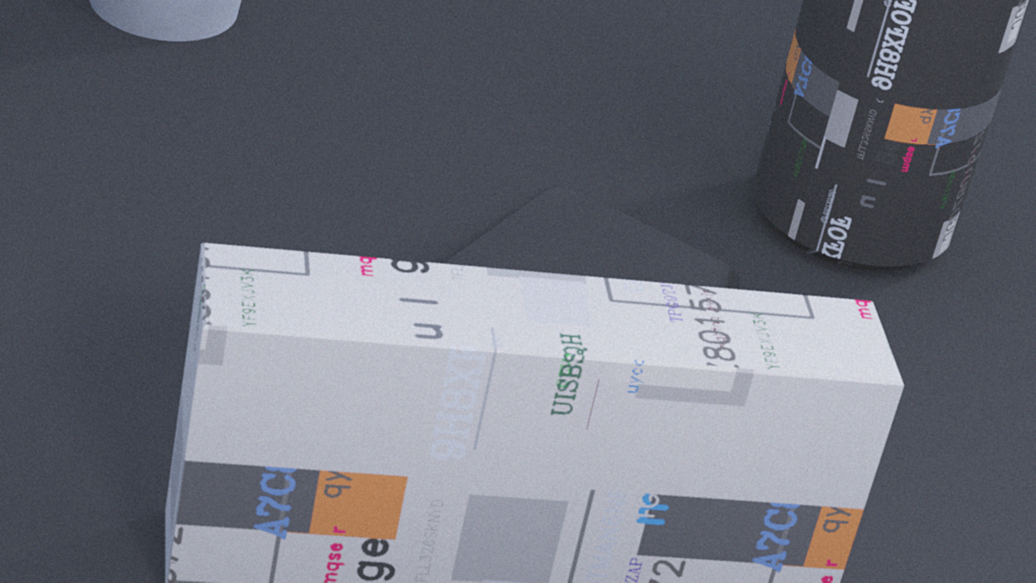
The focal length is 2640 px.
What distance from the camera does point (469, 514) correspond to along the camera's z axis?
692 millimetres

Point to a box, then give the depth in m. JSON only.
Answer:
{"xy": [516, 427], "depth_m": 0.677}

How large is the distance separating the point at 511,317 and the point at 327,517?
0.237 feet

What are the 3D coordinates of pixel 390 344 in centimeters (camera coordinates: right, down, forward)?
(-3.2, 1.3, 65.7)

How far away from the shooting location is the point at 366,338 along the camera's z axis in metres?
0.656

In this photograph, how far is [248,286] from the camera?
66.5 centimetres

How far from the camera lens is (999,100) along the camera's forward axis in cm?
101.6

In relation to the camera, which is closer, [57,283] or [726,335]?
[726,335]

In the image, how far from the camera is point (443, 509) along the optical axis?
69.0 cm

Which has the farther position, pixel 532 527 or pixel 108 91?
pixel 108 91

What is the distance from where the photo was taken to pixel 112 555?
710 millimetres

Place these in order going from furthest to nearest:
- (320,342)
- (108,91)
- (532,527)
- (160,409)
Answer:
(108,91)
(160,409)
(532,527)
(320,342)

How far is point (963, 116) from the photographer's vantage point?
0.862m

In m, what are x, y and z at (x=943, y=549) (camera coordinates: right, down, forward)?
(0.125, 0.076, 0.778)

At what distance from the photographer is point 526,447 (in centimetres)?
68.1

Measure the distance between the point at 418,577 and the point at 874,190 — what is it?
0.815 feet

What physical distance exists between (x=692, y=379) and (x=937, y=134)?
8.76 inches

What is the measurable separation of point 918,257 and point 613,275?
0.371 ft
